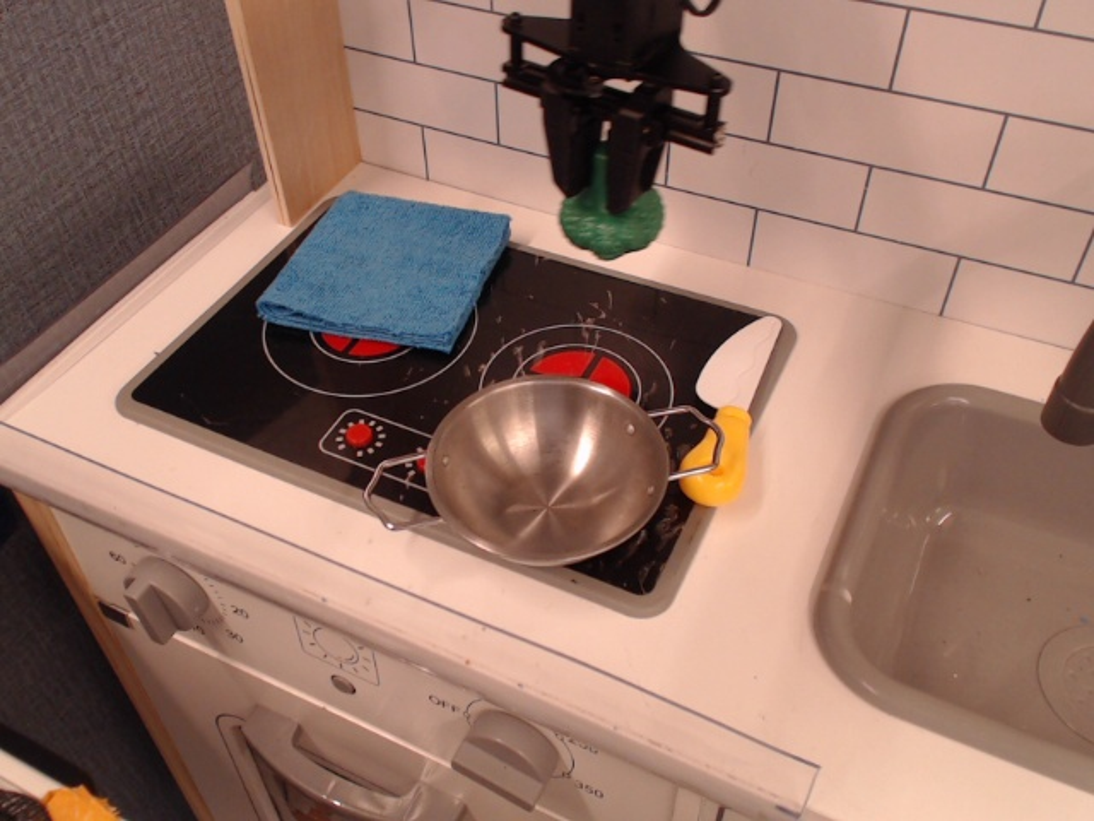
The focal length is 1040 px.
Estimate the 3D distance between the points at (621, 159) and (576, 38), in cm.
5.1
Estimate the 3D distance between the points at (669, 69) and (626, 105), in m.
0.022
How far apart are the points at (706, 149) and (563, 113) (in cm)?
6.2
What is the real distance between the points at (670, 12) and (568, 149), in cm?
6.9
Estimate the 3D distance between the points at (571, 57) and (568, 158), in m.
0.046
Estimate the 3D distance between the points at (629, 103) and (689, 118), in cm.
2.5
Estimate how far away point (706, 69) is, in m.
0.405
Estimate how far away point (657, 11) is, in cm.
40.5
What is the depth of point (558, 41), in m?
0.420
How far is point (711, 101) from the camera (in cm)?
40.2
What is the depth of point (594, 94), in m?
0.428
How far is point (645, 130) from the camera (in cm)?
41.5
